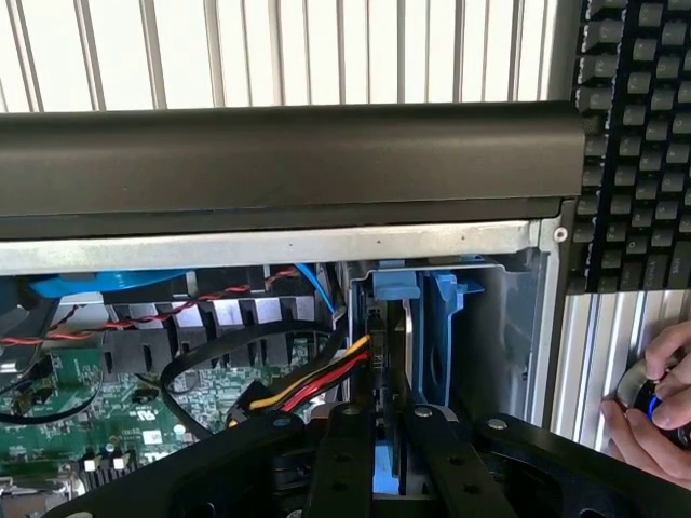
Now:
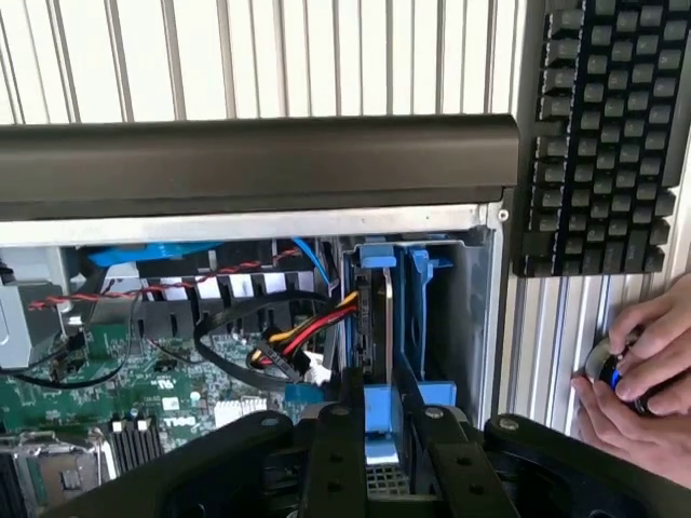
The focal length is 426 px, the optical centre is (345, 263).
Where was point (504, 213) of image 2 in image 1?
[562, 231]
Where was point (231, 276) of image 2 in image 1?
[215, 302]
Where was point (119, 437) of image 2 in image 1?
[93, 476]
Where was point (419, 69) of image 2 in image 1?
[435, 57]
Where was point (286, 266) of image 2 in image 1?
[281, 290]
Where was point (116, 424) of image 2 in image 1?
[88, 463]
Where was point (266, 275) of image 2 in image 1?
[257, 301]
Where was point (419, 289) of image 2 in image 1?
[443, 320]
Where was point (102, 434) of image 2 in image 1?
[74, 472]
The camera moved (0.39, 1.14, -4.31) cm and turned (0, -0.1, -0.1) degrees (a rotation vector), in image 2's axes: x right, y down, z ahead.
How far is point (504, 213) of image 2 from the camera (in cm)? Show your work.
Same point in image 1: (562, 231)
Lens distortion: small
With the camera's turn undone = (562, 231) rotated by (0, 0.1, 0.1) degrees = (563, 231)
Disparity in x = 563 - 504 = 59 px
Pixels from centre = 563 - 345 = 218 px
Depth = (focal length * move right - pixels from centre * move ahead) / disparity = (426 * 0.39 - 218 * (-4.31)) / 59 = (166.14 - (-939.58)) / 59 = 1105.72 / 59 = 18.7 cm
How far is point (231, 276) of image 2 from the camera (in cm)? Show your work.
Same point in image 1: (215, 302)
Lens distortion: small
With the camera's turn undone = (215, 302) rotated by (0, 0.1, 0.1) degrees = (216, 302)
Disparity in y = 302 - 276 = 26 px
Pixels from centre = 302 - 263 = 39 px
Depth = (focal length * move down - pixels from centre * move ahead) / disparity = (426 * 1.14 - 39 * (-4.31)) / 26 = (485.64 - (-168.09)) / 26 = 653.73 / 26 = 25.1 cm
